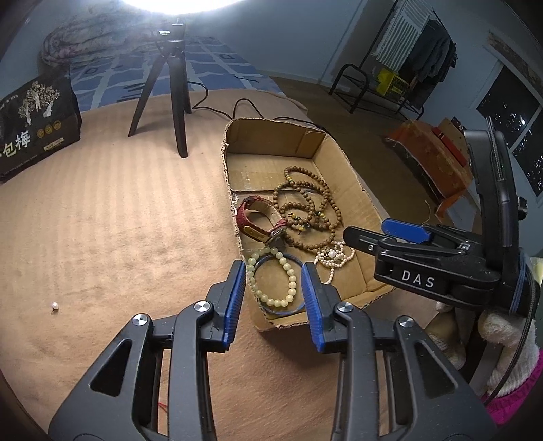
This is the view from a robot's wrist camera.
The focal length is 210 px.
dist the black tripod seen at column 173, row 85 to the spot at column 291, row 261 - 0.28 m
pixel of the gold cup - not in this picture
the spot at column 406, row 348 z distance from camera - 0.05 m
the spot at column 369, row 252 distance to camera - 0.15 m
